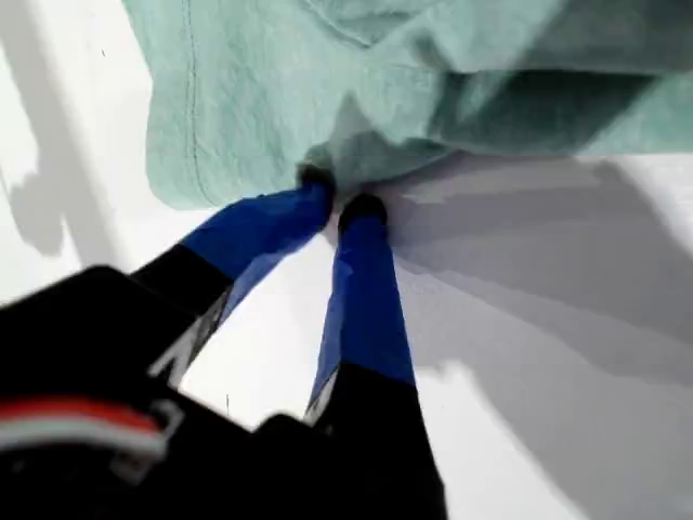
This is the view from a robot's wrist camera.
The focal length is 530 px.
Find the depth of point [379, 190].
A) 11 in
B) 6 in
B

